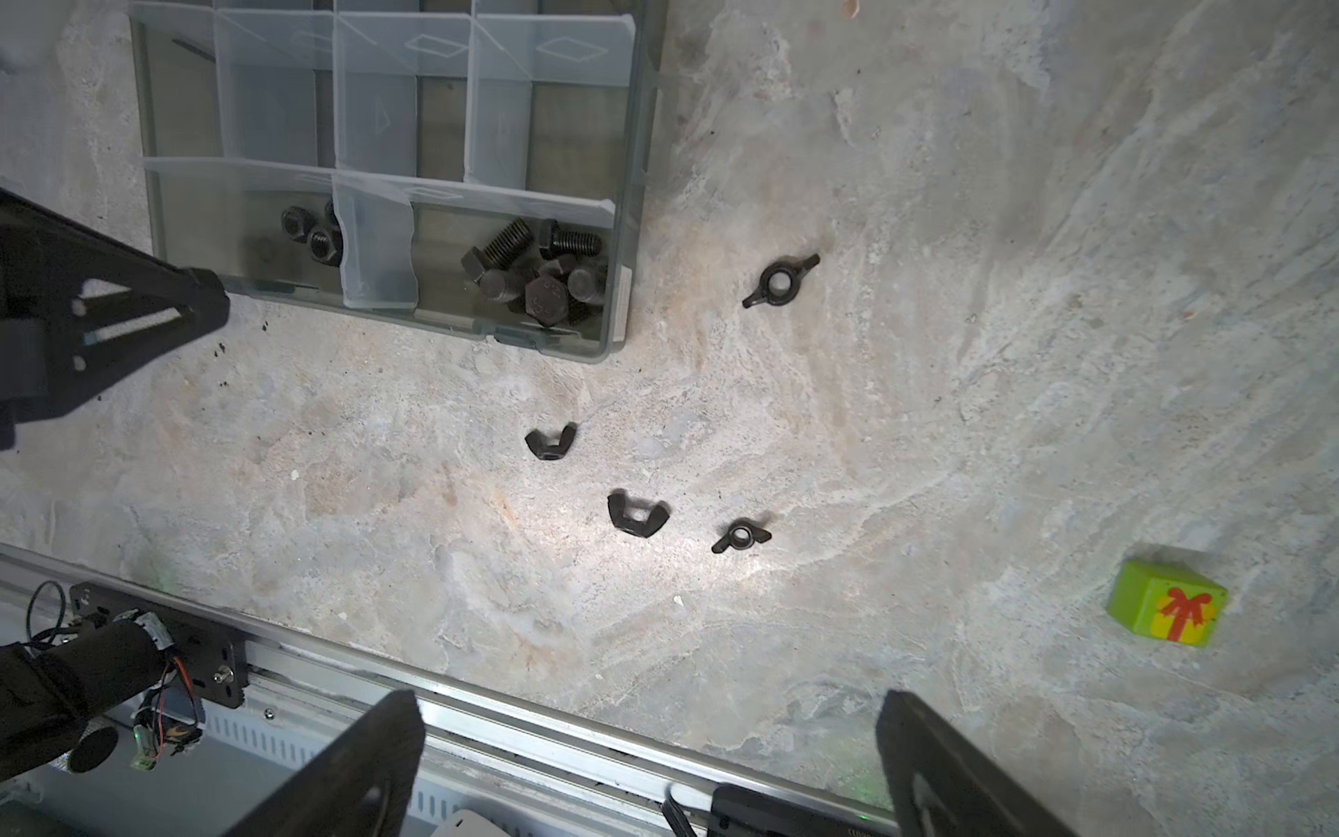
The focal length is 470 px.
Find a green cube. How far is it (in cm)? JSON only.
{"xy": [1169, 602], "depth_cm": 21.9}
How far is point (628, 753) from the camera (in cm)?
33.4
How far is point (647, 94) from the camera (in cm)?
22.7
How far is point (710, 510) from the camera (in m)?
0.289
